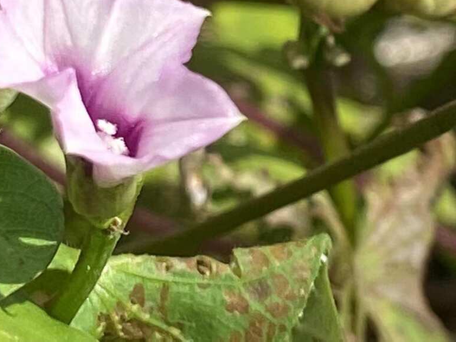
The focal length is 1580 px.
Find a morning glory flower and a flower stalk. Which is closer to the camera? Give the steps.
Morning glory flower: pixel (103, 63), depth ≈ 9.9 cm
Flower stalk: pixel (330, 129), depth ≈ 13.4 cm
Depths: 9.9 < 13.4
Closer: morning glory flower
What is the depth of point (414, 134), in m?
0.107
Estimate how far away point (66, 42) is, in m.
0.099
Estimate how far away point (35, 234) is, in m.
0.100
